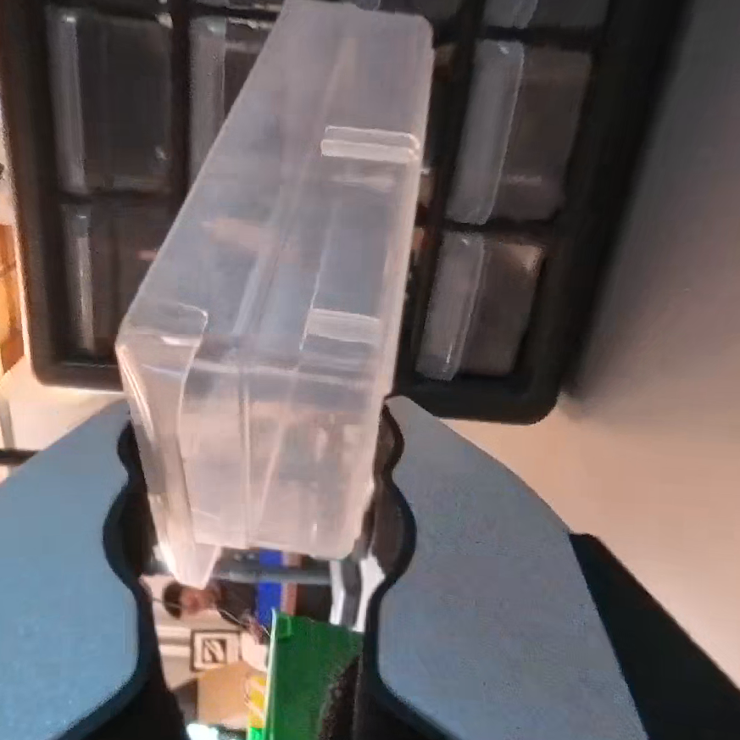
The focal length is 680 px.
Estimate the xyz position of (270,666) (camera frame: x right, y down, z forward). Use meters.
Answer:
(-0.063, 0.180, 0.385)

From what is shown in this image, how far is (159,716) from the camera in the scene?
7.0cm

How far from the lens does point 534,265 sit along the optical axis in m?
0.275

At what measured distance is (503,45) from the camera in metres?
0.241

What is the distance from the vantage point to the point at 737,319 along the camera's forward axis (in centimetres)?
19.6

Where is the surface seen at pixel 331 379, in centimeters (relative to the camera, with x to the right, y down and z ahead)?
(-0.7, 0.2, 9.8)

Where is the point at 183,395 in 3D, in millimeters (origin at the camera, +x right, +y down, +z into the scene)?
(-29, 4, 98)

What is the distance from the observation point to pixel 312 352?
0.100m

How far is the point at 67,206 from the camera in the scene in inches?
9.52

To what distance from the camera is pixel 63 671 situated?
65 millimetres

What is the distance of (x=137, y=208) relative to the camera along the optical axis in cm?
24.7

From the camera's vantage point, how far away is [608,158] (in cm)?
25.4
